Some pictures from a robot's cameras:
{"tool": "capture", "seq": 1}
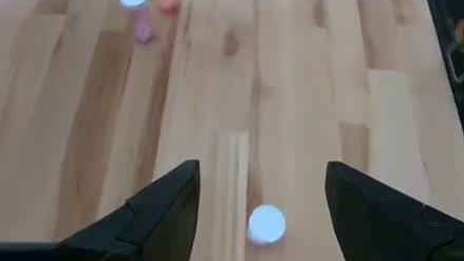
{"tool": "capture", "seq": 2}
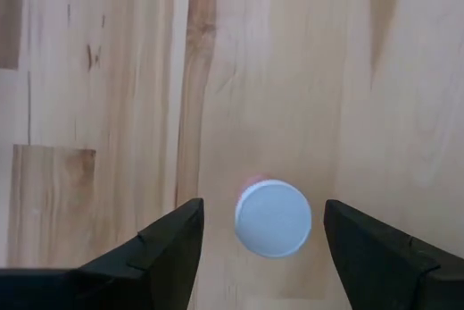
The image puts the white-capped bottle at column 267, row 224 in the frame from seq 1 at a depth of 244 millimeters.
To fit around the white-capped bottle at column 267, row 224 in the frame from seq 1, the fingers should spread 28 millimeters.
